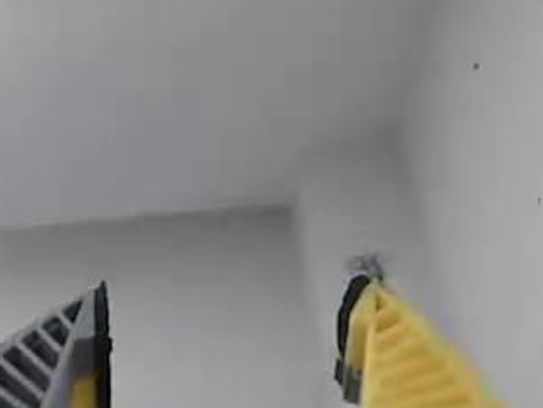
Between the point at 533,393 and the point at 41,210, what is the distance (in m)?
1.16

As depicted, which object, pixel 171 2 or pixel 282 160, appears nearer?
pixel 171 2

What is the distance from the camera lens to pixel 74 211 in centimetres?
196.5

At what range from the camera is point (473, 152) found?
1555 mm

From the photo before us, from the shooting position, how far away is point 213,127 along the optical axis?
1762 millimetres

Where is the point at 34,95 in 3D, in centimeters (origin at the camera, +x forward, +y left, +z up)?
(159.1, 48.6, 22.2)

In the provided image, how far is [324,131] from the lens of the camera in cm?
183.2

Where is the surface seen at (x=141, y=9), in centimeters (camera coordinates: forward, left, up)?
(144.2, 23.7, 35.8)

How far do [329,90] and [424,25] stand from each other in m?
0.23

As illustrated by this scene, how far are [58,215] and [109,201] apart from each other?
0.14 metres

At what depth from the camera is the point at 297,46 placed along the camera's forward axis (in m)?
1.59

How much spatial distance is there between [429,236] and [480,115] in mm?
430

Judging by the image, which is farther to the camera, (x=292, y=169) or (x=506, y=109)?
(x=292, y=169)

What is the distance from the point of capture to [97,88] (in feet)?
5.25

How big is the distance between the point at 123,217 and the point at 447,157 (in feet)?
2.64

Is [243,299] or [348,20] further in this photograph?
[243,299]

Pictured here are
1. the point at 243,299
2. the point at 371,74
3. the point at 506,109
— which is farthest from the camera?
the point at 243,299

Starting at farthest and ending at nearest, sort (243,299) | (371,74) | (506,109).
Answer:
(243,299) > (371,74) > (506,109)

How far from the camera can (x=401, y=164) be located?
194.8 centimetres

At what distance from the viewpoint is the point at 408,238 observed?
184.1cm

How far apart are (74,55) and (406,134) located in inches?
32.24

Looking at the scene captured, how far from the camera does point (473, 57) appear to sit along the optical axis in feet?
4.91

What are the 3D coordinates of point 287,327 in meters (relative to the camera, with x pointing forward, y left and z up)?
(1.947, -0.035, -0.294)
